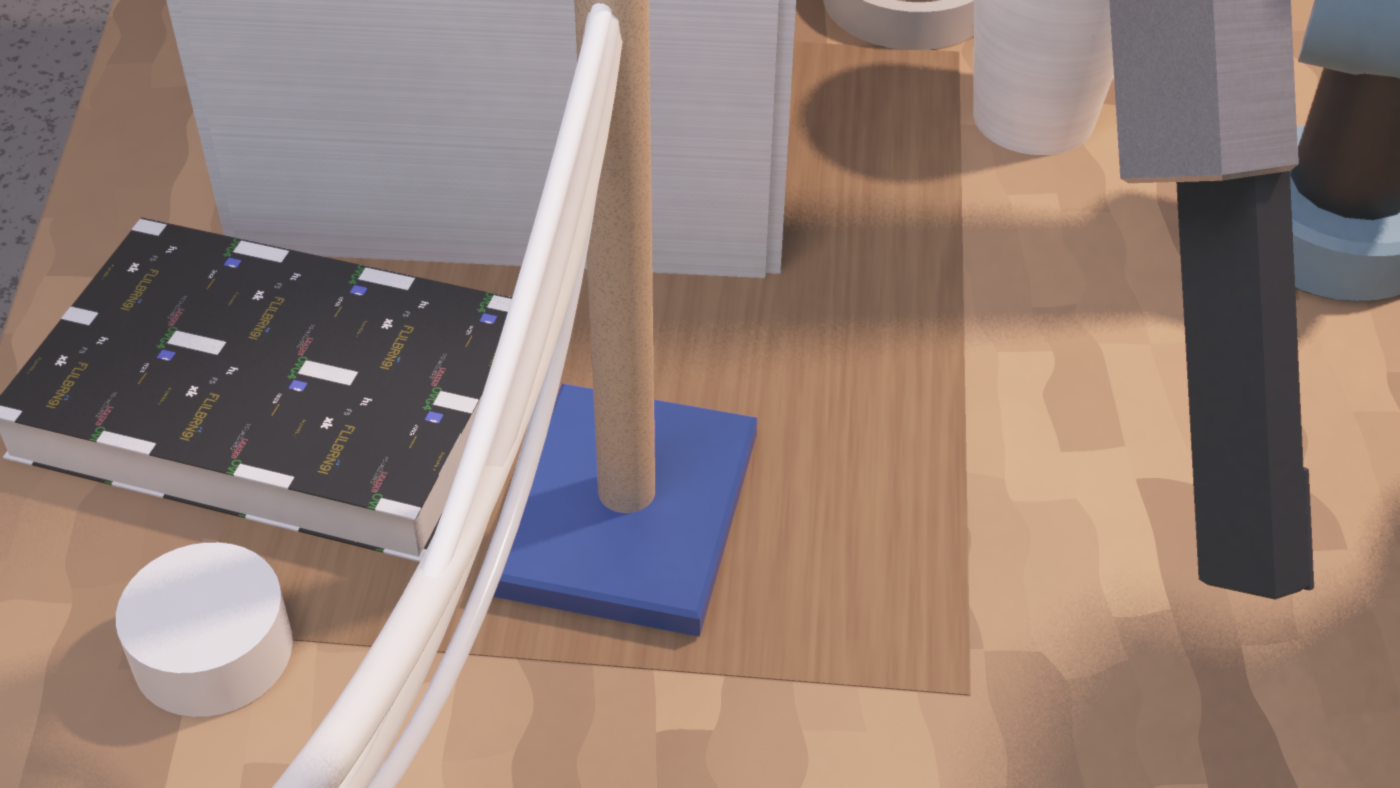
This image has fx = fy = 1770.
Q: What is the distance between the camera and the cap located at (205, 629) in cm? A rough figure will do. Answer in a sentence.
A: From where the picture was taken, the cap located at (205, 629) is about 64 centimetres away.
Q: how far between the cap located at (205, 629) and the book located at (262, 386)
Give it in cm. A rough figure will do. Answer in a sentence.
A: The distance from the cap located at (205, 629) to the book located at (262, 386) is 12 centimetres.
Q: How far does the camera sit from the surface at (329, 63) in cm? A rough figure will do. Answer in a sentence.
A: The camera's distance to the surface at (329, 63) comes out to 74 centimetres.
